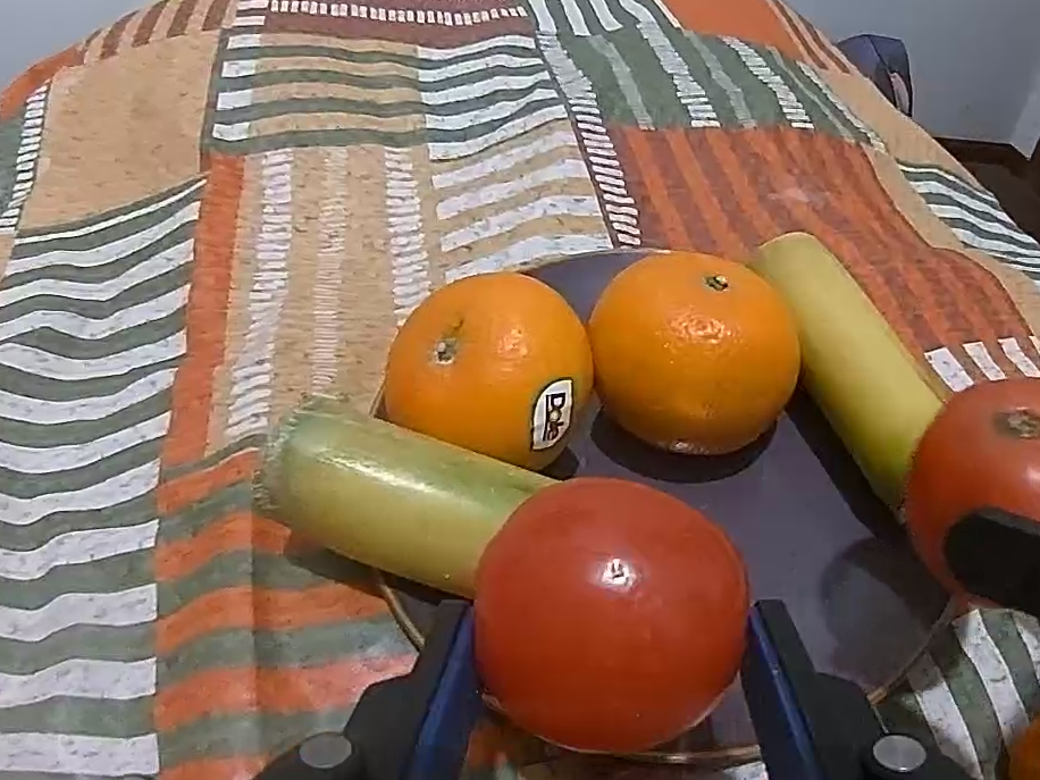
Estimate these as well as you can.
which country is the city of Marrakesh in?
Marrakesh is in Morocco.
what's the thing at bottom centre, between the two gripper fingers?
It's a red tomato.
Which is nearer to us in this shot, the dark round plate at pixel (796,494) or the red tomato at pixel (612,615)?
the red tomato
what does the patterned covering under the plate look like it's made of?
It looks like woven or printed fabric.
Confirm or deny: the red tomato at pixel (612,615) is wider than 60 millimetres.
no
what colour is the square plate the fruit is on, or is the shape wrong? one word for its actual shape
Round
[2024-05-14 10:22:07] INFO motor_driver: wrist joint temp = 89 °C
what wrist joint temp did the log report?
The log reported a wrist joint temperature of 89 °C.
